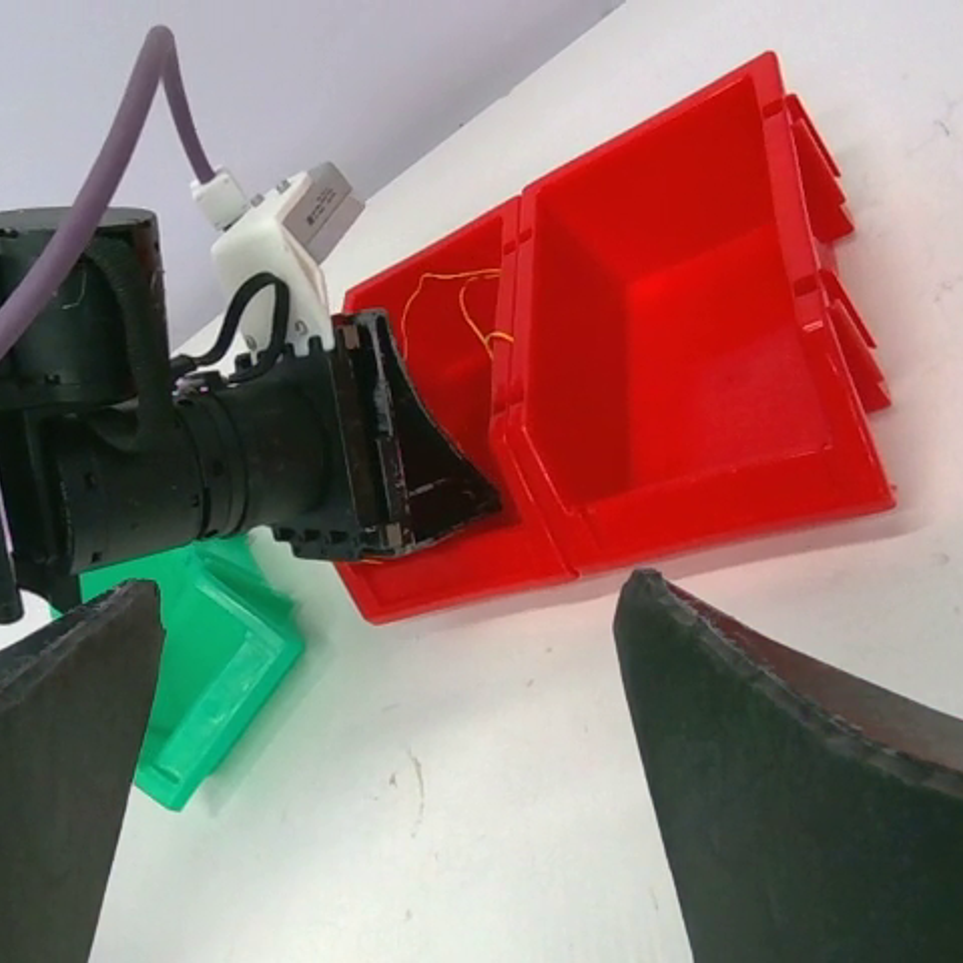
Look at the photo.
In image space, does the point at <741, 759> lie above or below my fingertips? The point at <741, 759> appears below the fingertips in the photo.
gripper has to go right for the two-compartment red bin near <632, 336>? Yes.
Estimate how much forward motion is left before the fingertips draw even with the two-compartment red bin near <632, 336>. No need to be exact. Something like 24 centimetres.
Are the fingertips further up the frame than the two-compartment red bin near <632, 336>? No.
